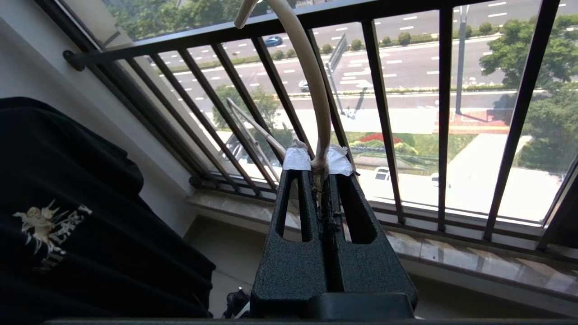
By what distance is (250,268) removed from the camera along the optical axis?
1533 mm
